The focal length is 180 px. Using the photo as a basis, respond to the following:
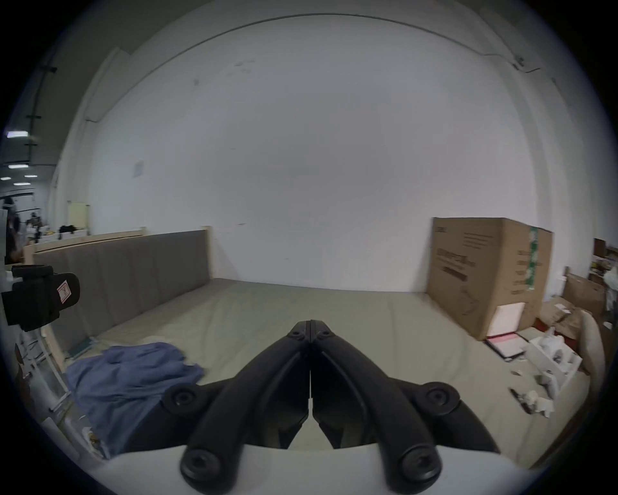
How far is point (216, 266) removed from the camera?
123.9 cm

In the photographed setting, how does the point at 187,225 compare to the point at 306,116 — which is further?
the point at 187,225

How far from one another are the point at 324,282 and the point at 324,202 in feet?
1.606

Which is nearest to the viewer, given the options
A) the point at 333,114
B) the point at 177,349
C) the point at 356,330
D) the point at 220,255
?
the point at 177,349

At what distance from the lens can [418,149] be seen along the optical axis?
3.026 feet

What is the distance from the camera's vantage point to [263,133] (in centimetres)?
105.8

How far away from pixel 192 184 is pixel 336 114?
1.161 metres

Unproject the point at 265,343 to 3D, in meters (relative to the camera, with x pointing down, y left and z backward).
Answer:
(0.327, 0.150, -0.561)

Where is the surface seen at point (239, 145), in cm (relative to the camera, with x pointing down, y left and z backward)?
(-71.3, 48.4, -109.3)

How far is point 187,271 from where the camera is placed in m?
0.951

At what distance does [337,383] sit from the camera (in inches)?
2.51

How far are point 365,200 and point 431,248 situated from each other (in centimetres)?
53.9

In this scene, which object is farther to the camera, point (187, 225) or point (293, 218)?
point (187, 225)

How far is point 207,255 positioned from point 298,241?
25.69 inches

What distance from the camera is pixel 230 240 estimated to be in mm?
1193

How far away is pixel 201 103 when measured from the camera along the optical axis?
108.0cm

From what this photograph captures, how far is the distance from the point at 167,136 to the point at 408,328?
7.470 feet

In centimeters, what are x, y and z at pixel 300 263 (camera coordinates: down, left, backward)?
(10.0, 5.1, -114.3)

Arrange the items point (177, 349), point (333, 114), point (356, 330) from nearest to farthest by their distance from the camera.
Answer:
point (177, 349), point (356, 330), point (333, 114)

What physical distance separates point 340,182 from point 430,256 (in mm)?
750

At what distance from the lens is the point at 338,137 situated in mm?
994

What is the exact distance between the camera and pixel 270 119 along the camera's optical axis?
1.037 m

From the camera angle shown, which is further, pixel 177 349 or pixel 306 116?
pixel 306 116
